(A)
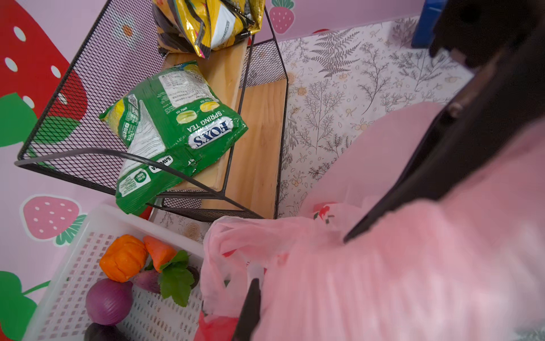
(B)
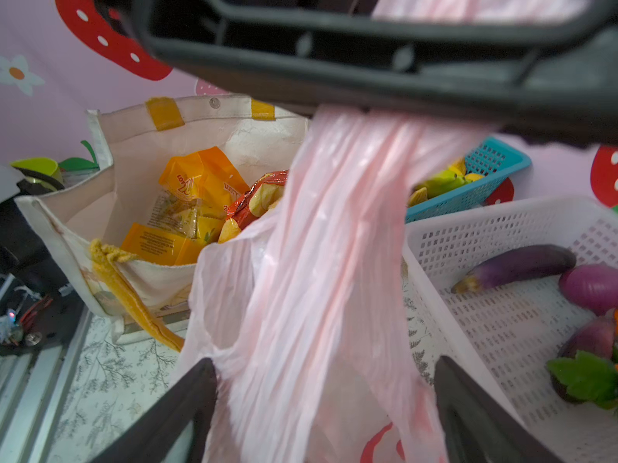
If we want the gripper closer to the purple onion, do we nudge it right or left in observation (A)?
left
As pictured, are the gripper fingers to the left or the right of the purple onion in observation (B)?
left
